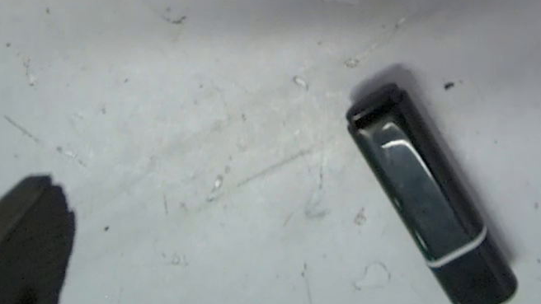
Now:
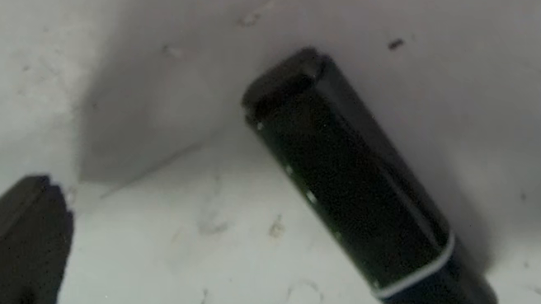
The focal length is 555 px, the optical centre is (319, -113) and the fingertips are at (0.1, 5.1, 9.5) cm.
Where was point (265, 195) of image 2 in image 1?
[354, 190]
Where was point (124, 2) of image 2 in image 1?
[270, 45]
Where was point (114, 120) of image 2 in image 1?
[255, 127]
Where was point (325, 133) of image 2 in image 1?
[399, 144]
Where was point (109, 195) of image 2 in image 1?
[244, 183]
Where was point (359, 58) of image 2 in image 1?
[425, 94]
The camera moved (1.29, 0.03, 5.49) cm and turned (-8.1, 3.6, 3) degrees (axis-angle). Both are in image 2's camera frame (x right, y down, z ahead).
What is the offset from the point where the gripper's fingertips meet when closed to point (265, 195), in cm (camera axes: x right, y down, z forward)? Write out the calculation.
In image 1: (354, 190)
Lens distortion: small
Corrected for the turn = (354, 190) rotated by (8.1, -3.6, -3) degrees = (331, 93)
Shift in y = 93 - 195 = -102 px
Pixels from centre = 93 - (-113) = 206 px
Depth = (focal length * move down - pixels from centre * move ahead) / shift = (555 * 0.03 - 206 * 5.49) / (-102) = (16.65 - 1130.94) / (-102) = -1114.29 / (-102) = 10.9 cm
Right of the camera ≈ -1.1 cm
Down from the camera ≈ 5.6 cm
Offset = (right, down, depth) - fingertips = (-1.1, 5.6, 10.9) - (0.1, 5.1, 9.5) = (-1.2, 0.5, 1.4) cm
Between the fingers? maybe
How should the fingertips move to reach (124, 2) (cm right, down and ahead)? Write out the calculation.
In image 1: (270, 45)
Lens distortion: small
Corrected for the turn = (270, 45) rotated by (8.1, -3.6, -3) degrees = (243, -33)
Shift in x = 243 - 124 = 119 px
Pixels from centre = 243 - 319 = -76 px
Depth = (focal length * move right - pixels from centre * move ahead) / shift = (555 * 1.29 - (-76) * 5.49) / 119 = (715.95 - (-417.24)) / 119 = 1133.19 / 119 = 9.5 cm
Right of the camera ≈ -3.4 cm
Down from the camera ≈ 1.8 cm
Offset = (right, down, depth) - fingertips = (-3.4, 1.8, 9.5) - (0.1, 5.1, 9.5) = (-3.5, -3.3, 0.0) cm
Between the fingers? no
